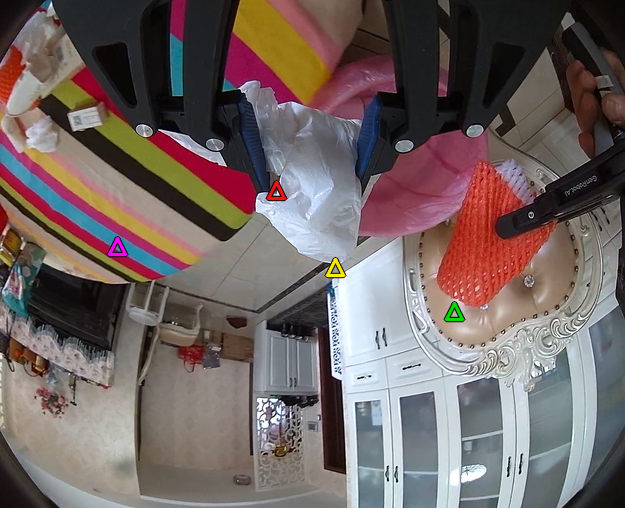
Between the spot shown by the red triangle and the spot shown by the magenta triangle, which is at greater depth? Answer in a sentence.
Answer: Between the spot shown by the red triangle and the spot shown by the magenta triangle, the one lying at greater depth is the spot shown by the magenta triangle.
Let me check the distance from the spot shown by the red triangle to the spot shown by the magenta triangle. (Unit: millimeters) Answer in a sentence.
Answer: Between the spot shown by the red triangle and the spot shown by the magenta triangle, the distance is 512 mm.
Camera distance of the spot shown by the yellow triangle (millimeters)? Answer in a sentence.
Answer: The picture puts the spot shown by the yellow triangle at a depth of 1996 mm.
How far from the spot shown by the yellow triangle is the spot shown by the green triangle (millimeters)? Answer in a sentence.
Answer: The real-world distance between the spot shown by the green triangle and the spot shown by the yellow triangle is approximately 1517 mm.
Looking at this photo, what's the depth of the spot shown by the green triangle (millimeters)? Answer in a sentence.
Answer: Measured from the camera, the spot shown by the green triangle is 485 mm away.
